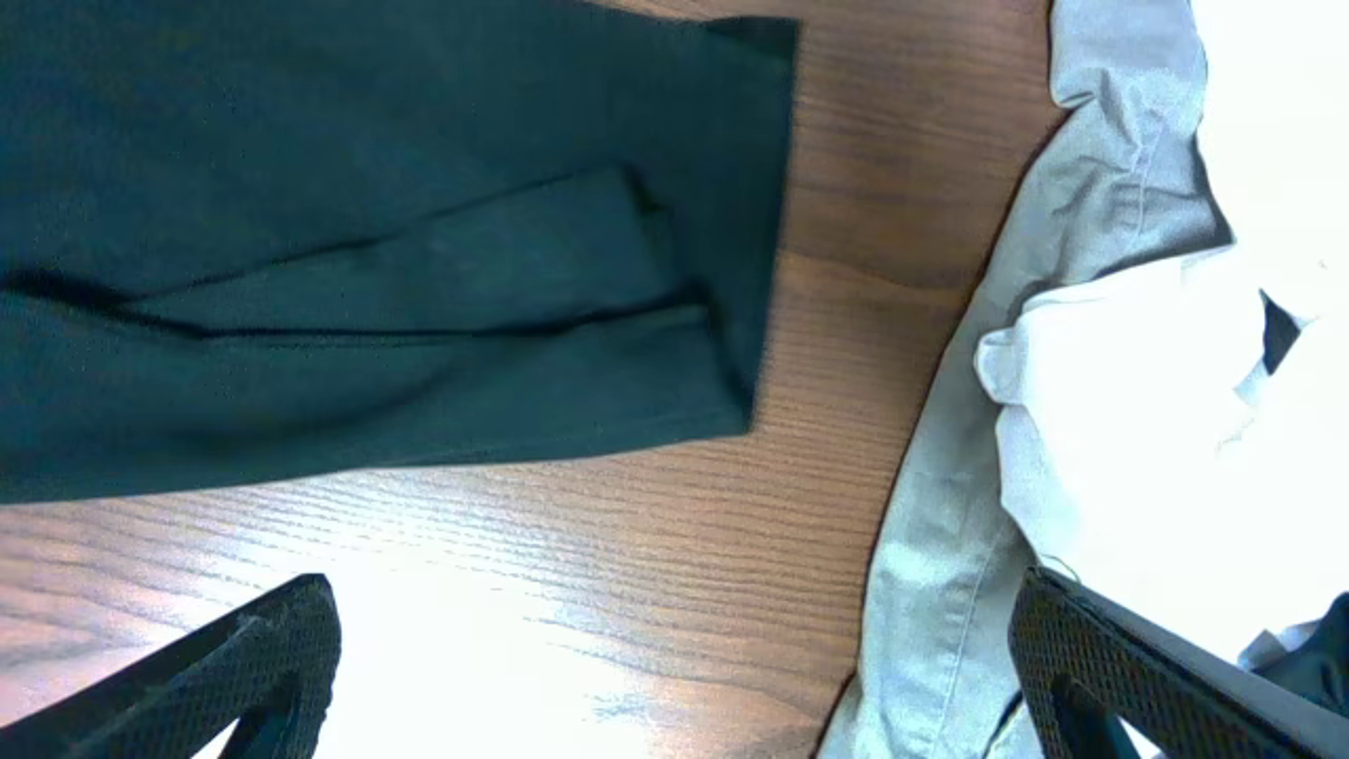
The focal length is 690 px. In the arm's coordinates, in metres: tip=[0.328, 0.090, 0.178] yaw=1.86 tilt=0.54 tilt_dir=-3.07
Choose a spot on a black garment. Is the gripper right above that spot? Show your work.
Black garment: pixel (390, 218)
Going straight down, the gripper lands at: (610, 506)
Offset right in the image ≈ -0.091 m
Offset up in the image ≈ 0.116 m
Image right, in the arm's axes = (cos(yaw), sin(yaw)) = (cos(1.86), sin(1.86)) = (-0.285, 0.958)
Image up, in the arm's axes = (-sin(yaw), cos(yaw)) = (-0.958, -0.285)
Move = offset right × image right + offset up × image up = -0.091 × (-0.285, 0.958) + 0.116 × (-0.958, -0.285) = (-0.085, -0.120) m
New position = tip + move = (0.328, 0.090) + (-0.085, -0.120) = (0.243, -0.030) m
Length of the move = √((-0.085)² + (-0.120)²) = 0.147 m
Lined up (within 0.02 m)? 0.147 ≥ 0.02, so no
